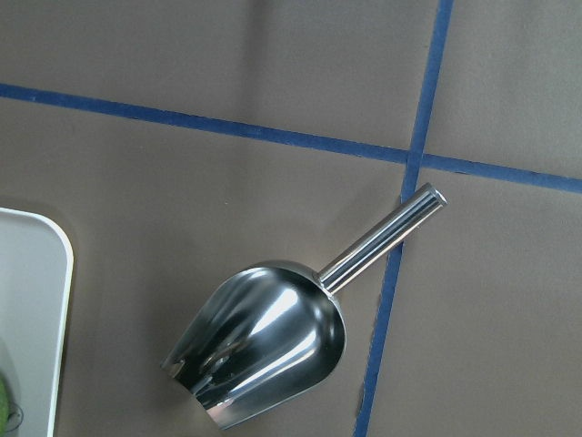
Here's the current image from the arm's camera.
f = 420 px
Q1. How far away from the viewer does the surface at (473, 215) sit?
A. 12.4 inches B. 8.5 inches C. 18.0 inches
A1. A

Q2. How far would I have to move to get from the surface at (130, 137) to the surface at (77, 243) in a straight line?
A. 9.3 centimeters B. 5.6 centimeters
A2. A

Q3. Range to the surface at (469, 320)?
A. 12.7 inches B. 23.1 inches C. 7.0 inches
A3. A

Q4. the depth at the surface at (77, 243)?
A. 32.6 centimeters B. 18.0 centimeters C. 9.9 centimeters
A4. A

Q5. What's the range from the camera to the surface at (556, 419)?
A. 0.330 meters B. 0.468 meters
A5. A

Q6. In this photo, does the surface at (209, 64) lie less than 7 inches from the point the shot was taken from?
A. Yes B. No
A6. B

